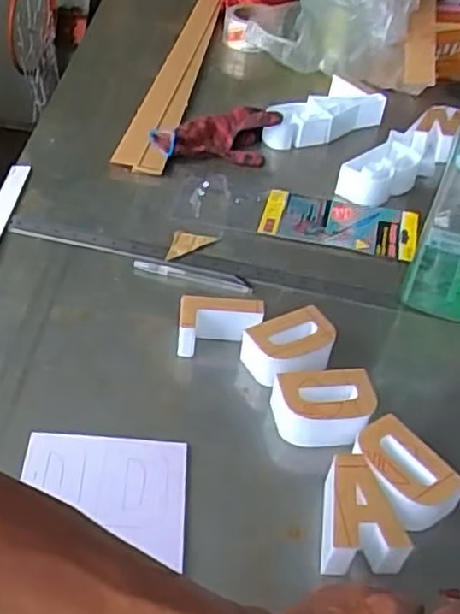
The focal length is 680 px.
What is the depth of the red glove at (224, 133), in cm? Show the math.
Opposite edges: (150, 141), (282, 115)
True span ≈ 19.2 cm
Span in the image = sqrt((282 - 150)^2 + (141 - 115)^2) = 135 px
Depth = focal length * true span / span in the image = 680 * 19.2 / 135 = 96.7 cm
